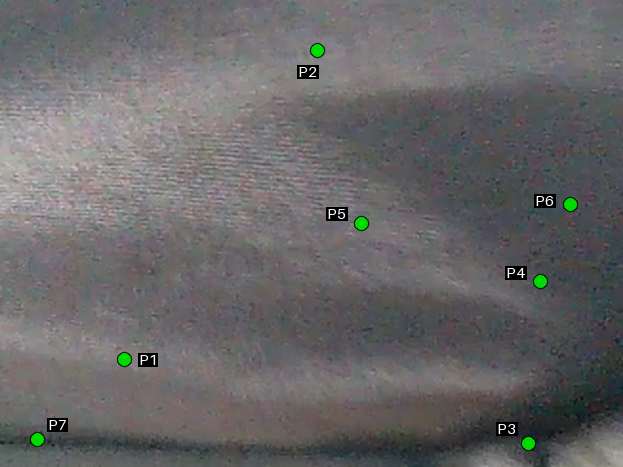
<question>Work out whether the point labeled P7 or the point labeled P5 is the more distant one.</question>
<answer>The point labeled P7.</answer>
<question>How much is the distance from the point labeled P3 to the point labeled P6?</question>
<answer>37 millimeters.</answer>
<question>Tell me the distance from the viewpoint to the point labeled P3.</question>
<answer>109 millimeters.</answer>
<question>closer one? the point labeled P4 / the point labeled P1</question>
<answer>The point labeled P4.</answer>
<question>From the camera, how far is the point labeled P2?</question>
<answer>129 millimeters.</answer>
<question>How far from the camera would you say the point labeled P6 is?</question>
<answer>112 millimeters.</answer>
